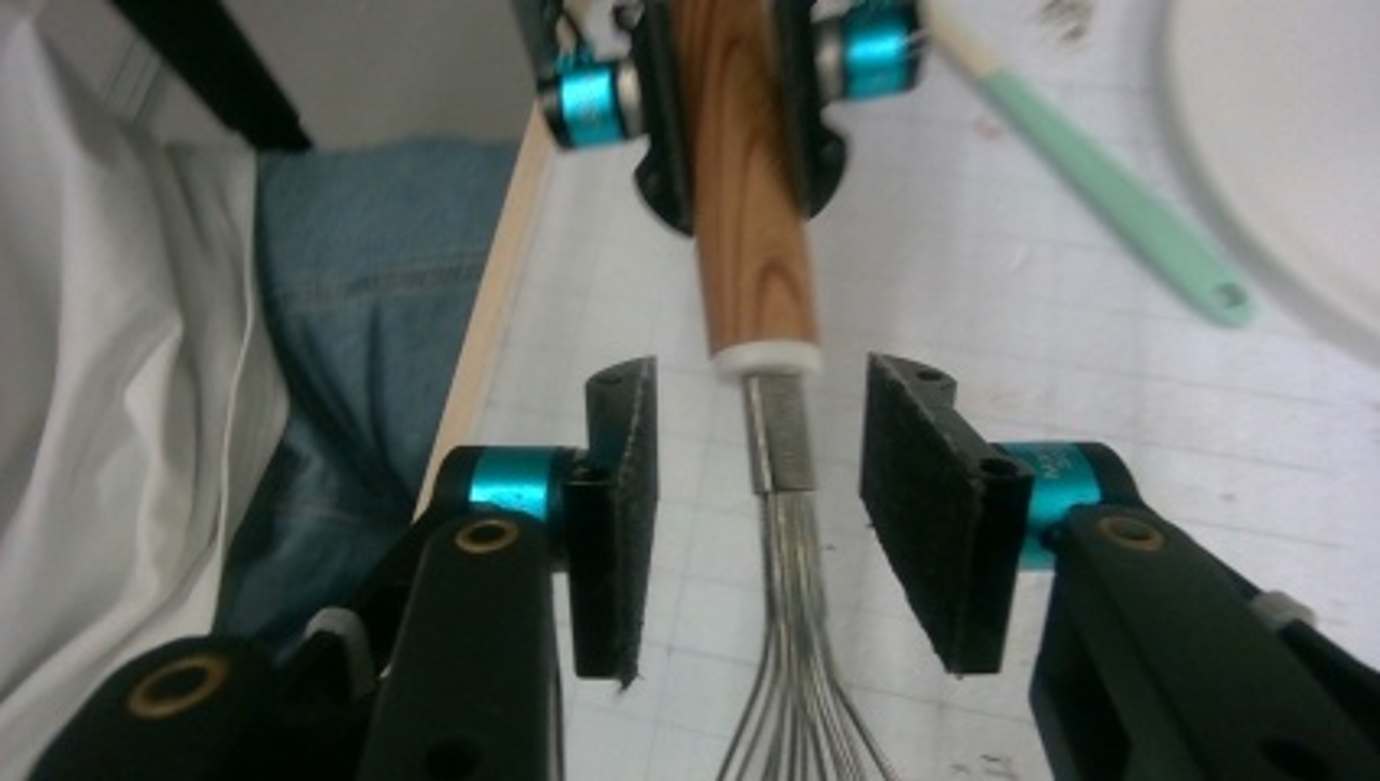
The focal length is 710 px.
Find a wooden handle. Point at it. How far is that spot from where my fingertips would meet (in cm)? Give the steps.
Where the fingertips would meet: pixel (747, 429), depth ≈ 11.2 cm
Wooden handle: pixel (750, 222), depth ≈ 12.3 cm
Forward = object depth - fingertip depth = 12.3 - 11.2 = 1.1 cm
Right of the fingertips ≈ 0.1 cm
Down from the fingertips ≈ -3.5 cm
Distance = √(forward² + right² + down²) = √(1.1² + 0.1² + (-3.5)²) = 3.7 cm
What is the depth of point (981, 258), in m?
0.218
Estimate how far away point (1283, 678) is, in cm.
5.1
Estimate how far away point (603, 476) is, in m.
0.077
